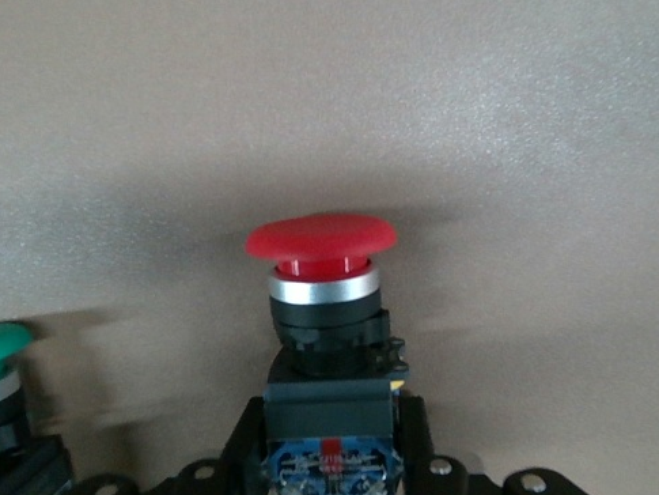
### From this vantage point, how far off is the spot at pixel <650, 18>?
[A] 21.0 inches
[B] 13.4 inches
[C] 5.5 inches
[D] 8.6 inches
C

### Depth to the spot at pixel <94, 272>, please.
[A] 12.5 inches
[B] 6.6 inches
B

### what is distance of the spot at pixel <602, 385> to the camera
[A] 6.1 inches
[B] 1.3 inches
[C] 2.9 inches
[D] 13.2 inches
A

